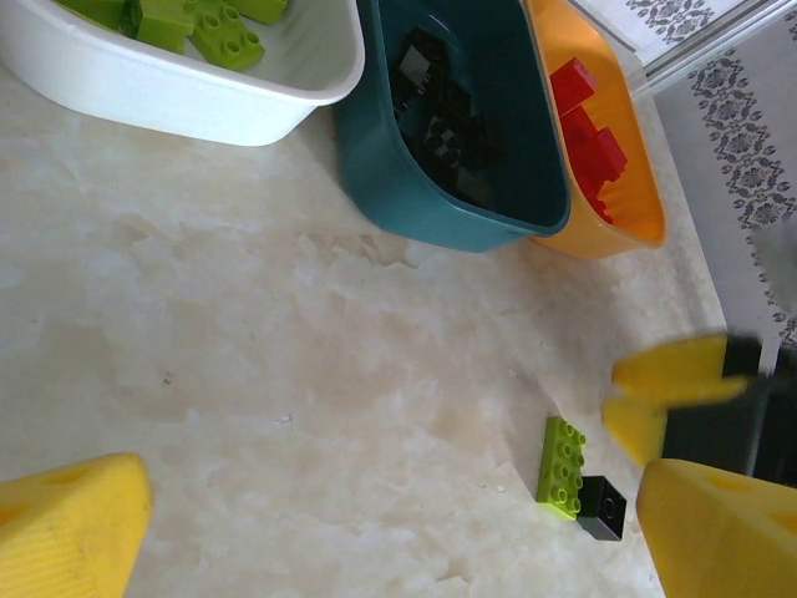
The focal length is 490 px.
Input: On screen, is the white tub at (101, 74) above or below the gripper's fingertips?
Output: above
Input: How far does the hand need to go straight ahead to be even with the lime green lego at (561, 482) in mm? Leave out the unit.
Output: 177
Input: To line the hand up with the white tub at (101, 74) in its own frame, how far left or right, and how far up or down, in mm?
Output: 113 to the left, 69 up
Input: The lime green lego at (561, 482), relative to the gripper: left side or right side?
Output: right
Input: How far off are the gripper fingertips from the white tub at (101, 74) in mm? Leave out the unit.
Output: 190
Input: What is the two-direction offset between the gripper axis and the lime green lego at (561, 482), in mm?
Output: 115 to the right, 185 down
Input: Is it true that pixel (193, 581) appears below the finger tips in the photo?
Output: yes
